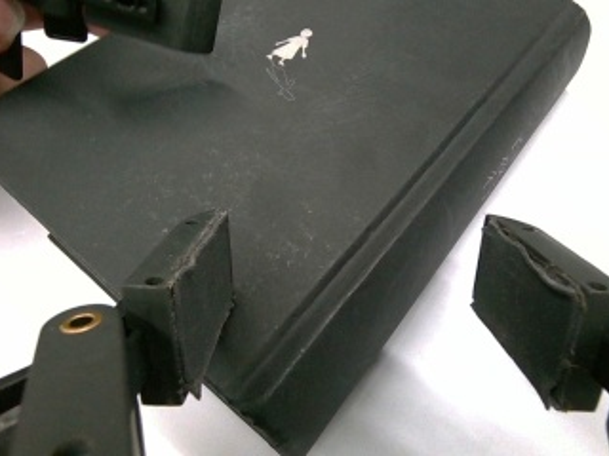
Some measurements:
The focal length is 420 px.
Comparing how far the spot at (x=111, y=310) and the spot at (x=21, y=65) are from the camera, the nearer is the spot at (x=111, y=310).
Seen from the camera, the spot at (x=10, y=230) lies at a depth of 0.219 meters.
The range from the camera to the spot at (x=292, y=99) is 0.178 meters.
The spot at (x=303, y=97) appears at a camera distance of 0.177 meters.
